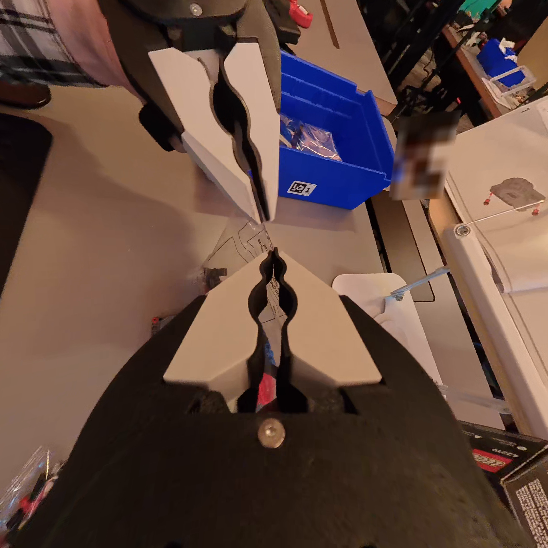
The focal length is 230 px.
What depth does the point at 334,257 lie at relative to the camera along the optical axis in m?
0.390

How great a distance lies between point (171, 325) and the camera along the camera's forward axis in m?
0.080

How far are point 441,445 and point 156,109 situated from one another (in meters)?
0.176

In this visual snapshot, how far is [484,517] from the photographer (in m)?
0.042

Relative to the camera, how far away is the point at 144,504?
0.040 m

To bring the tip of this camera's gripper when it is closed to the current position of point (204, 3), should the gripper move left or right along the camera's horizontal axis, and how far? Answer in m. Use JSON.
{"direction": "left", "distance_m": 0.037}

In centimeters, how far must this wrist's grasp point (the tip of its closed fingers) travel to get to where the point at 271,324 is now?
16.8

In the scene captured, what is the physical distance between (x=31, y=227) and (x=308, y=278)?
1.030ft

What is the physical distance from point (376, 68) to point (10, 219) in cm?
88.4

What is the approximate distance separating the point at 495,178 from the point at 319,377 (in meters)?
0.298

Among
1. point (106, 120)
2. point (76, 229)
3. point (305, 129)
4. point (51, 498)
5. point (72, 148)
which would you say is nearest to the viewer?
point (51, 498)

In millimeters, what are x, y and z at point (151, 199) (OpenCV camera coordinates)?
(-163, -99, 307)

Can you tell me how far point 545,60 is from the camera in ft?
4.081

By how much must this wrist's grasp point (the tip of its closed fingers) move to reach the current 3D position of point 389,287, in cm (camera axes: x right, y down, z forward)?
(20.3, 3.9, 25.3)

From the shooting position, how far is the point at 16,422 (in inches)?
7.59

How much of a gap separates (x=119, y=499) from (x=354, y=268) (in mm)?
397

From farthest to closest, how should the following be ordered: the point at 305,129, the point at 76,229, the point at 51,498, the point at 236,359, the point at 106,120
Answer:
the point at 305,129
the point at 106,120
the point at 76,229
the point at 236,359
the point at 51,498

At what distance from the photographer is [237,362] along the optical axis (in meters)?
0.068

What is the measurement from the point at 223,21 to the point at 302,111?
372 millimetres

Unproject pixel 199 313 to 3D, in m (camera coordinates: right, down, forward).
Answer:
(-0.028, 0.015, 0.085)

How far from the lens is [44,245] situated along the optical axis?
0.803 feet

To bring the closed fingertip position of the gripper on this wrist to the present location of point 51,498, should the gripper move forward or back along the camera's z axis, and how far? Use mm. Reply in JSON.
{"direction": "back", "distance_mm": 109}

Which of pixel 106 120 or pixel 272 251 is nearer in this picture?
pixel 272 251

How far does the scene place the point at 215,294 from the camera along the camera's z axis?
95mm

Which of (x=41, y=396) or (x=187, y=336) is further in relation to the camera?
(x=41, y=396)

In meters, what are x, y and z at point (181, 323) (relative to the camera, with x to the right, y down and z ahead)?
(-0.033, 0.017, 0.081)

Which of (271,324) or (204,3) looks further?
(271,324)
